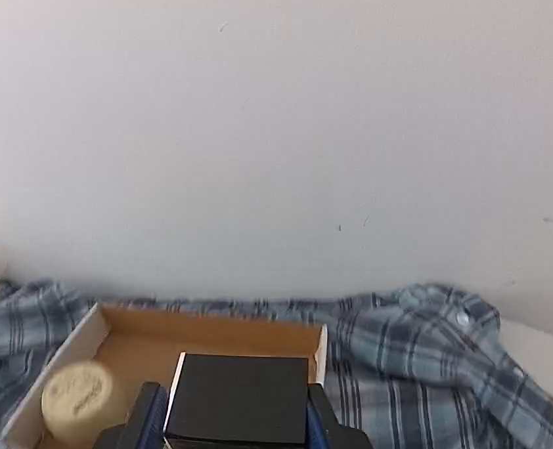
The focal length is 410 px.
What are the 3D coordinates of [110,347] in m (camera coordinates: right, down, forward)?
(-0.173, 0.126, 0.383)

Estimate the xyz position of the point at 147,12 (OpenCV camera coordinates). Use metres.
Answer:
(-0.113, -0.206, 0.332)

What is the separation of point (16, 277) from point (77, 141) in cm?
24.4

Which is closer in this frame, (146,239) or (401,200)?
(401,200)

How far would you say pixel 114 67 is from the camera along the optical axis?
1.173 ft

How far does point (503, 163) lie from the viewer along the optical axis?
36.4 centimetres

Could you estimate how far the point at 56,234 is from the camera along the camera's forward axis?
449 millimetres

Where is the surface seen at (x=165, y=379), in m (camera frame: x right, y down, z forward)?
(-0.102, 0.142, 0.344)

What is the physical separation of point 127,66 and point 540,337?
0.52m

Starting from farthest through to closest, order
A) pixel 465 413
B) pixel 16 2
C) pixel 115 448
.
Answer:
pixel 16 2 → pixel 465 413 → pixel 115 448

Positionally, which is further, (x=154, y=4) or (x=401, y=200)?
(x=401, y=200)

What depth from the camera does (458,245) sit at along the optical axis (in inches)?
16.05

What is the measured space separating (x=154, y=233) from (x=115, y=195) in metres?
0.06

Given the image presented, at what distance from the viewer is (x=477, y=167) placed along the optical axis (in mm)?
370

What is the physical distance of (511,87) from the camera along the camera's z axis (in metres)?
0.33

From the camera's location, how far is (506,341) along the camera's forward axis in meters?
0.38

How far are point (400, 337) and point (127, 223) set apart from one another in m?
0.31

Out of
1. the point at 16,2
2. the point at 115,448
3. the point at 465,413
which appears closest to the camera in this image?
the point at 115,448

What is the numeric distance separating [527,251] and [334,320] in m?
0.25

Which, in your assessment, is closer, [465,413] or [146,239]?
[465,413]

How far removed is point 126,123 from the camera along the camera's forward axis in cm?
38.4

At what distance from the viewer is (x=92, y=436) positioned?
25.8 centimetres

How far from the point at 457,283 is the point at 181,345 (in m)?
0.31
